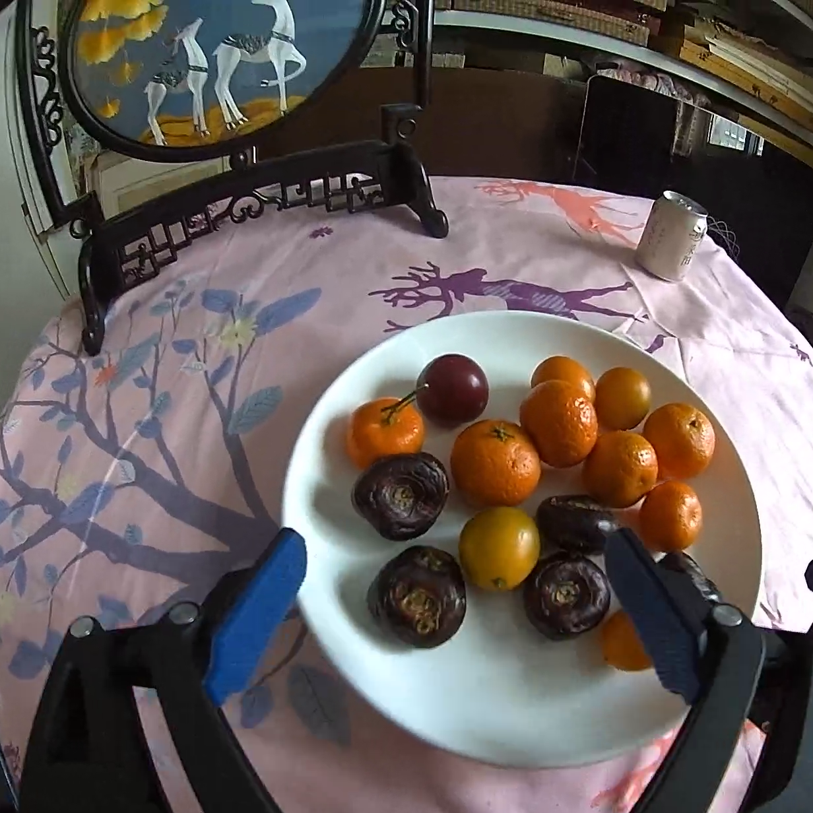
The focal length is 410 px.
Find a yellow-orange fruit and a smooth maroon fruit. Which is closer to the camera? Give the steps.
Yellow-orange fruit: at (498, 546), depth ≈ 16.2 cm
Smooth maroon fruit: at (452, 388), depth ≈ 21.4 cm
Depths: 16.2 < 21.4
Answer: yellow-orange fruit
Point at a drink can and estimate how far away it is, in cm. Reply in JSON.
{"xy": [672, 236], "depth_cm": 34.4}
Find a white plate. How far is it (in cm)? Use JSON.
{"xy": [520, 713], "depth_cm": 13.8}
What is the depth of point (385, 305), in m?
0.303
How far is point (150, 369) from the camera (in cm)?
25.5
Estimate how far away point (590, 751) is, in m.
0.112
